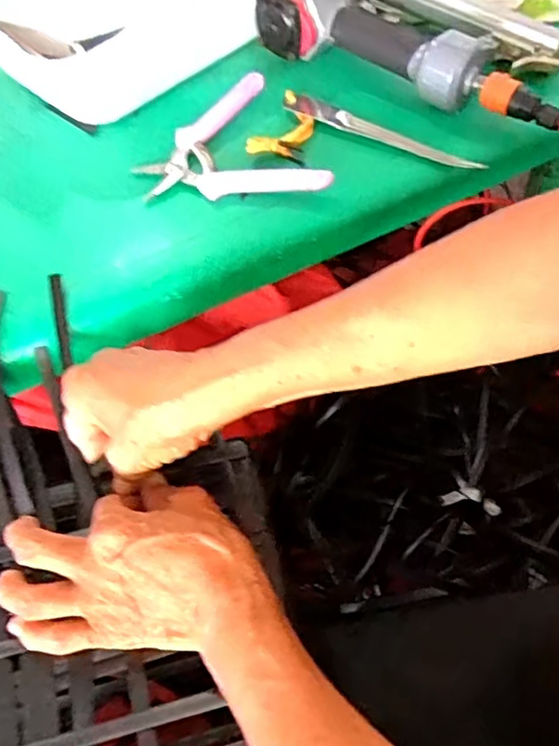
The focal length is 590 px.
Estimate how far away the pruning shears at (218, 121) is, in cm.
47.1
